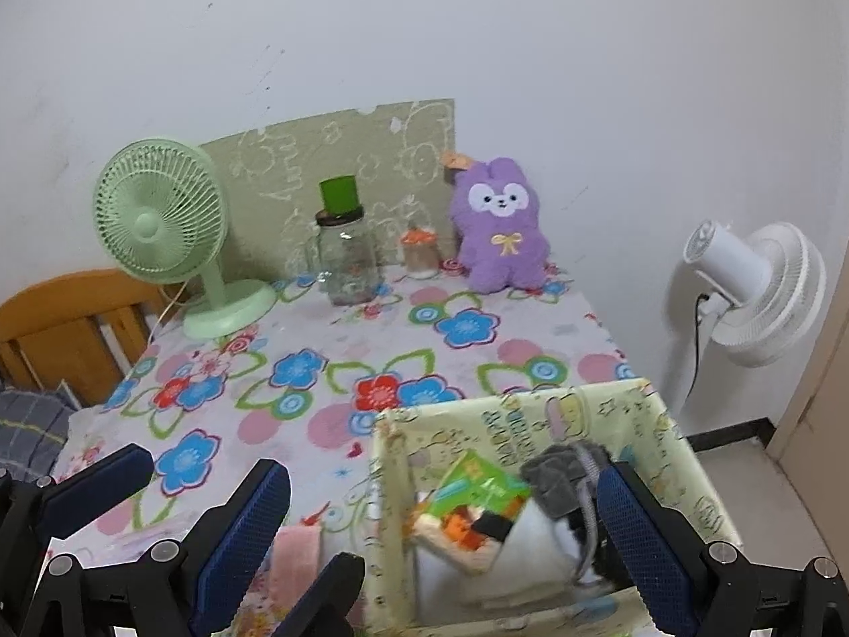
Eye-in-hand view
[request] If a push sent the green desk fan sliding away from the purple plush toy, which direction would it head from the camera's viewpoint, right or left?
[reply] Left
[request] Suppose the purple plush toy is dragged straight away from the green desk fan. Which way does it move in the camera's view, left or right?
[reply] Right
